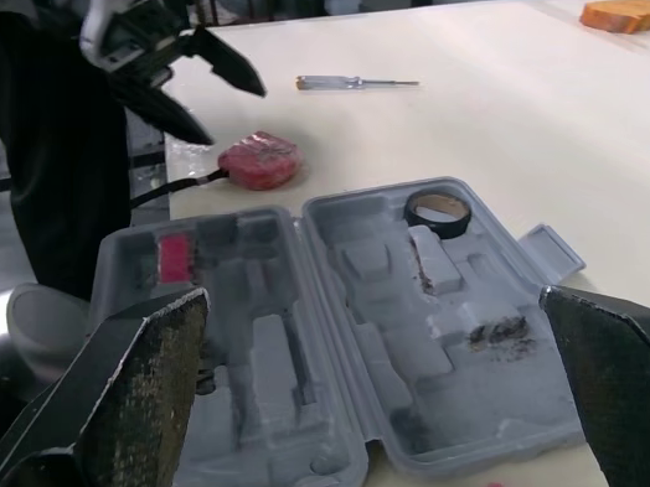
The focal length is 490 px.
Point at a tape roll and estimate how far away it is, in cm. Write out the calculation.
Position in the image: (437, 211)
Opposite edges: (407, 201), (468, 225)
Size in the image = √((468 − 407)² + (225 − 201)²) = 66 px
True size ≈ 4.4 cm
Distance = focal length × true size / size in the image = 490 × 4.4 / 66 = 32.7 cm
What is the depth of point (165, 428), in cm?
7.5
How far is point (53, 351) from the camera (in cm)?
34.8
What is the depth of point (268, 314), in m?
0.274
